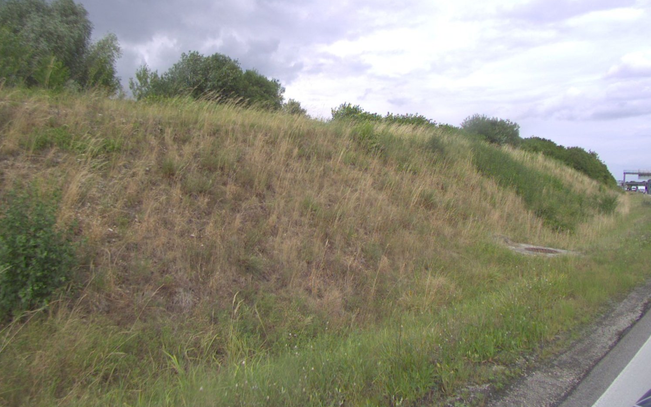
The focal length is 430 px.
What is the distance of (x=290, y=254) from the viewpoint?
7.28 metres

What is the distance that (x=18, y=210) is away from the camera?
4503 mm

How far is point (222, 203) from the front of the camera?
756 centimetres

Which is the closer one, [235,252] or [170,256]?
[170,256]

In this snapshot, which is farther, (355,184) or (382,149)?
(382,149)

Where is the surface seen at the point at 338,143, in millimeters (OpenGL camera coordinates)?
(388, 1726, -12994)

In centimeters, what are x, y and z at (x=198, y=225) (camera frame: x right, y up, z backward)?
(-203, -34, -679)

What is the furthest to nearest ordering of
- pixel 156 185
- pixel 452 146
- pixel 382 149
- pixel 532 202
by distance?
pixel 452 146 > pixel 532 202 > pixel 382 149 > pixel 156 185

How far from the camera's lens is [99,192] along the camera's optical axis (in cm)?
639

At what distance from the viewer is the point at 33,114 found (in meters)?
7.10

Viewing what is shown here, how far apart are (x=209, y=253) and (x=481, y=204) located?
10.6 meters

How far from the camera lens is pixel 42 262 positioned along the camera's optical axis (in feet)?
14.3

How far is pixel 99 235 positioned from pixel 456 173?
13323 millimetres

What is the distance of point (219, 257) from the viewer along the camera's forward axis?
629 centimetres

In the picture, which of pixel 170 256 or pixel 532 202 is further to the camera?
pixel 532 202

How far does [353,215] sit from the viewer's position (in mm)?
9378

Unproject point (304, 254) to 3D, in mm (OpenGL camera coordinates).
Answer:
(-360, -837, -7379)

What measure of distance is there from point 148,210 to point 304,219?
301 cm

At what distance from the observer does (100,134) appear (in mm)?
7455

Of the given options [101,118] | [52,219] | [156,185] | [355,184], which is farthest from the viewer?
[355,184]

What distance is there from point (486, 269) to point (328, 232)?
3.35m

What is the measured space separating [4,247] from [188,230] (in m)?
2.81

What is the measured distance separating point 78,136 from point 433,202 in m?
9.14
